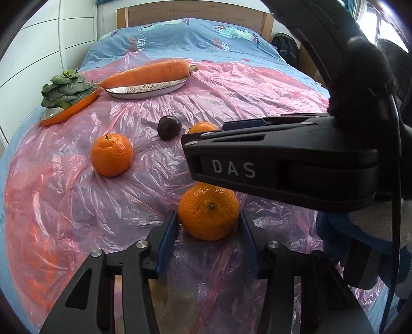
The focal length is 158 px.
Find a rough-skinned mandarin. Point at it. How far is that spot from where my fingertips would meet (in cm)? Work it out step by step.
Where the fingertips would meet: pixel (206, 214), depth ≈ 13.1 cm
Rough-skinned mandarin: pixel (208, 214), depth ≈ 9.9 cm
Ahead = object depth - fingertip depth = 9.9 - 13.1 = -3.2 cm
Right of the fingertips ≈ 0.1 cm
Down from the fingertips ≈ -0.8 cm
Total distance = √(ahead² + right² + down²) = √((-3.2)² + 0.1² + (-0.8)²) = 3.3 cm
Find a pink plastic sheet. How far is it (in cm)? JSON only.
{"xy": [144, 190], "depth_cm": 13.0}
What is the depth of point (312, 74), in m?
1.161
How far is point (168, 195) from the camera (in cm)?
13.0
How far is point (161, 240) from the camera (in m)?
0.081
